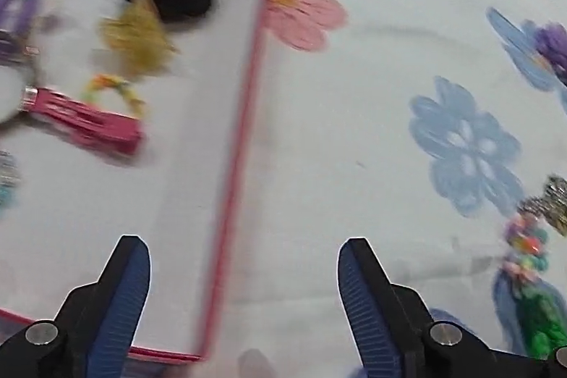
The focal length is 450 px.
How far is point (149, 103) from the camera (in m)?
0.23
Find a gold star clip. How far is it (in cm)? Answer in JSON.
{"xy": [136, 39], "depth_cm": 22.0}
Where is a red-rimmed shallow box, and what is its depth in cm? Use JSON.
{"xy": [243, 122], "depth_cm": 22.5}
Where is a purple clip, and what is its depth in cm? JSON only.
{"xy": [15, 14], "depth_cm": 22.3}
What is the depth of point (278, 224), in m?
0.20
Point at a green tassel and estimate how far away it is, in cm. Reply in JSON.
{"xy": [543, 321], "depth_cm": 20.0}
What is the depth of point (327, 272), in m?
0.20
